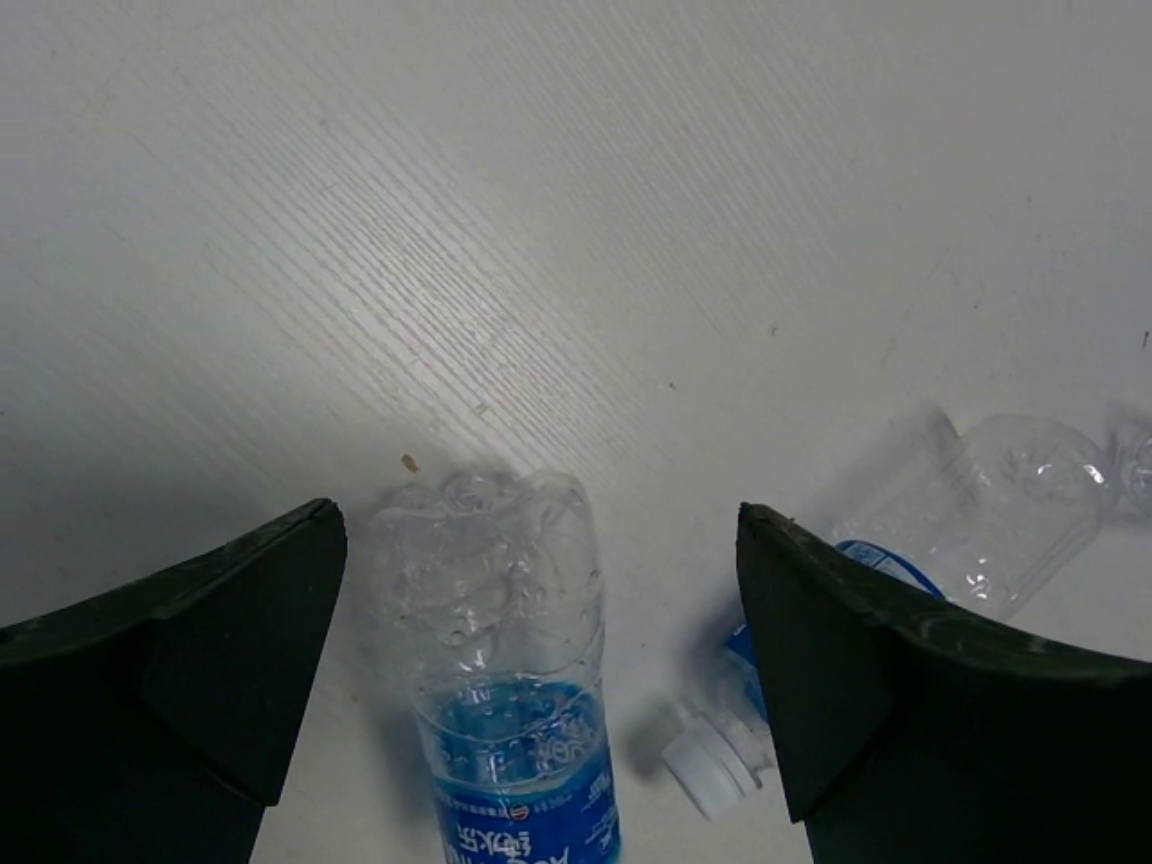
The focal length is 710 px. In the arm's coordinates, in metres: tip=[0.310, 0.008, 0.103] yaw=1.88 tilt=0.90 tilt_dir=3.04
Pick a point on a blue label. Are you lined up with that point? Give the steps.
Blue label: pixel (566, 823)
Spot straight below the gripper: (423, 470)
Offset right in the image: about 0.022 m
Offset up in the image: about -0.094 m
Image right, in the arm's axes = (cos(yaw), sin(yaw)) = (cos(1.88), sin(1.88)) = (-0.304, 0.953)
Image up, in the arm's axes = (-sin(yaw), cos(yaw)) = (-0.953, -0.304)
Move = offset right * image right + offset up * image up = 0.022 * (-0.304, 0.953) + (-0.094) * (-0.953, -0.304) = (0.083, 0.050) m
Goal = tip + move = (0.310, 0.008) + (0.083, 0.050) = (0.393, 0.058) m
Length of the move = sqrt(0.083^2 + 0.050^2) = 0.097 m
Lined up (within 0.02 m)? 0.097 >= 0.02, so no
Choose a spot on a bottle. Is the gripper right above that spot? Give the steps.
Bottle: pixel (486, 562)
Spot straight below the gripper: (423, 470)
Offset right in the image: about 0.016 m
Offset up in the image: about -0.029 m
Image right, in the arm's axes = (cos(yaw), sin(yaw)) = (cos(1.88), sin(1.88)) = (-0.304, 0.953)
Image up, in the arm's axes = (-sin(yaw), cos(yaw)) = (-0.953, -0.304)
Move = offset right * image right + offset up * image up = 0.016 * (-0.304, 0.953) + (-0.029) * (-0.953, -0.304) = (0.023, 0.024) m
Goal = tip + move = (0.310, 0.008) + (0.023, 0.024) = (0.333, 0.032) m
Length of the move = sqrt(0.023^2 + 0.024^2) = 0.033 m
Lined up (within 0.02 m)? 0.033 >= 0.02, so no
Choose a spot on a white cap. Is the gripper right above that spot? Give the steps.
White cap: pixel (702, 760)
Spot straight below the gripper: (423, 470)
Offset right in the image: about 0.091 m
Offset up in the image: about -0.107 m
Image right, in the arm's axes = (cos(yaw), sin(yaw)) = (cos(1.88), sin(1.88)) = (-0.304, 0.953)
Image up, in the arm's axes = (-sin(yaw), cos(yaw)) = (-0.953, -0.304)
Move = offset right * image right + offset up * image up = 0.091 * (-0.304, 0.953) + (-0.107) * (-0.953, -0.304) = (0.074, 0.119) m
Goal = tip + move = (0.310, 0.008) + (0.074, 0.119) = (0.384, 0.127) m
Length of the move = sqrt(0.074^2 + 0.119^2) = 0.140 m
Lined up (within 0.02 m)? 0.140 >= 0.02, so no
